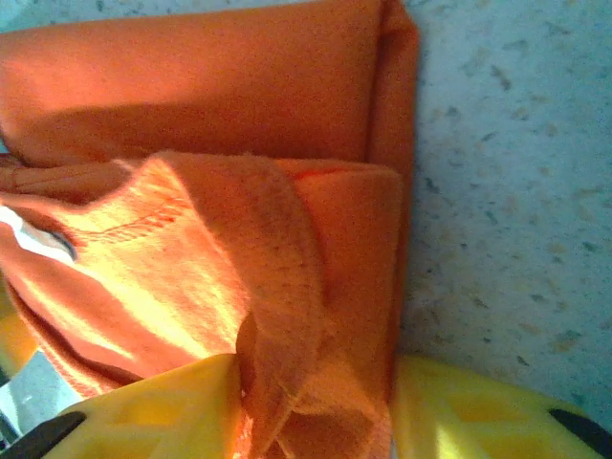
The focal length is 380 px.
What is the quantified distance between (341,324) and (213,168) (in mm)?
39

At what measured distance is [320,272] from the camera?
0.071 meters

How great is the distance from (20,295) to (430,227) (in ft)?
0.486

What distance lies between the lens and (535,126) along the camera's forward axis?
63 mm

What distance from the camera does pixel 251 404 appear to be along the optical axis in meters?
0.087

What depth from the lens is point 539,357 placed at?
73mm

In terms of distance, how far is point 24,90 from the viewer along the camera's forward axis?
0.120 metres

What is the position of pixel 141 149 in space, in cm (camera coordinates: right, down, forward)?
(-4.8, -2.4, 10.7)

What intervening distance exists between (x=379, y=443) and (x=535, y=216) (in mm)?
66

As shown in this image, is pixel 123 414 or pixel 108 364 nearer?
pixel 123 414

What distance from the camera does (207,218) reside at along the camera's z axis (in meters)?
0.068

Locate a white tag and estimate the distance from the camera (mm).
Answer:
(37, 240), 100 mm

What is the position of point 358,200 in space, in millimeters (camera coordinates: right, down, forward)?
(9, -6, 70)

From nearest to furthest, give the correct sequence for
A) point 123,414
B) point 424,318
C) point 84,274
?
point 123,414
point 424,318
point 84,274

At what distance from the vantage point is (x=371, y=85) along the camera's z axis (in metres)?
0.076

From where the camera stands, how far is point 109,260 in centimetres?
10.0

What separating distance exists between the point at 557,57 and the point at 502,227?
29mm

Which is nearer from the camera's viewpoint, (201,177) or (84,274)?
(201,177)
